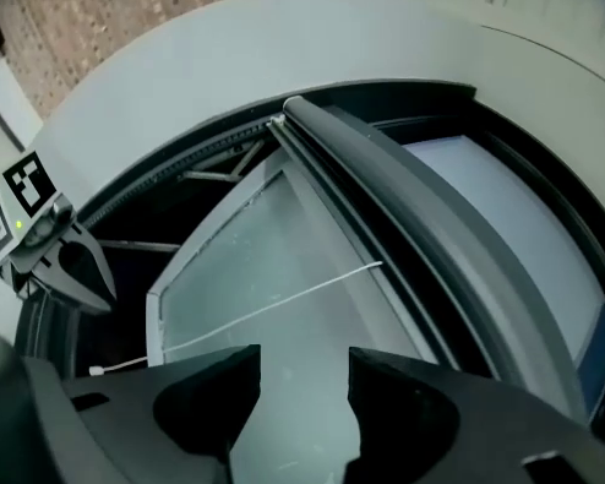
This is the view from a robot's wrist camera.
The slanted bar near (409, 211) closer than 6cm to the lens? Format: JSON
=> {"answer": false}
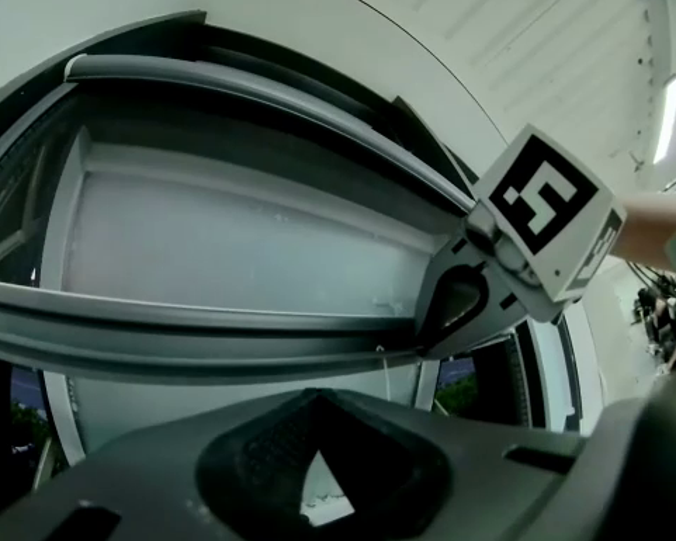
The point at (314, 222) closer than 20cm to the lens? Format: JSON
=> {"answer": false}
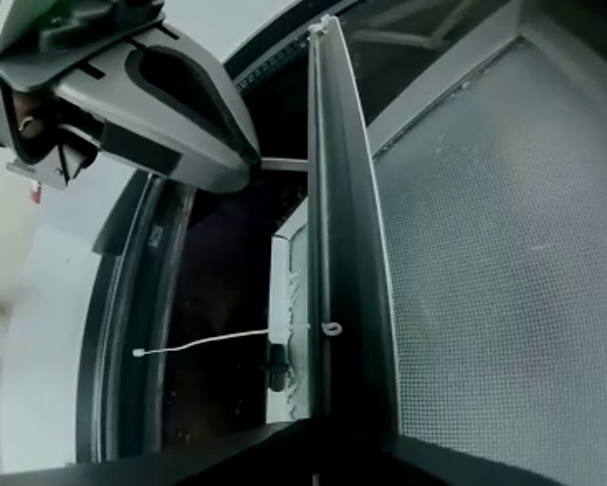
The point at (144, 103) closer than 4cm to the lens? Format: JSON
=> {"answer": false}
